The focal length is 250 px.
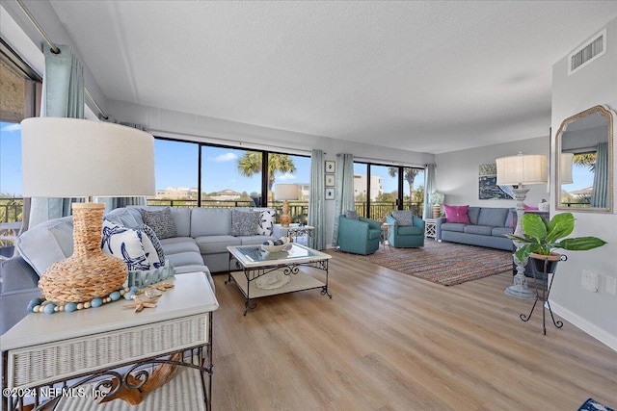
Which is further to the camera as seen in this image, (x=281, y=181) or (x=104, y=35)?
(x=281, y=181)

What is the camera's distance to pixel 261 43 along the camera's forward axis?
88.5 inches

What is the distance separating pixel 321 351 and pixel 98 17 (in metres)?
2.99

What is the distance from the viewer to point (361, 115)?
13.4ft

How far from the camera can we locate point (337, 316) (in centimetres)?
227

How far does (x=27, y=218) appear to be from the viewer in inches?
70.9

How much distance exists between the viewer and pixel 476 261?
433cm

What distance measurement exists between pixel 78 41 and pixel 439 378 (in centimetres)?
377

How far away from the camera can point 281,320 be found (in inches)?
86.7

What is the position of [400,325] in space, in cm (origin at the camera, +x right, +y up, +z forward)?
(76, -100, 210)

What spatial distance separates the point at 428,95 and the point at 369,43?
4.93 ft

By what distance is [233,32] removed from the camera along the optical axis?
210 cm

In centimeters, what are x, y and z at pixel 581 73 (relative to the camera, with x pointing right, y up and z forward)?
(234, 113, 217)

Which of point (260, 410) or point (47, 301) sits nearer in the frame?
point (47, 301)

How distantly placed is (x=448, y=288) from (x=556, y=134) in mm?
1915

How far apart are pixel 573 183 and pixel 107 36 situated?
4.23 meters

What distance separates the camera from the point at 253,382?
145 cm

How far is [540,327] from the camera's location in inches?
81.6

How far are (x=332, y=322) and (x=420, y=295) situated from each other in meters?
1.22

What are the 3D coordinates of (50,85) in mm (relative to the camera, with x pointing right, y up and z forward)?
(-1712, 800, 1681)

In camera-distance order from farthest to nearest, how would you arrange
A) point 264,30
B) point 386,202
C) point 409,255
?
point 386,202, point 409,255, point 264,30

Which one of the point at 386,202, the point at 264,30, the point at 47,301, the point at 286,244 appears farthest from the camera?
the point at 386,202
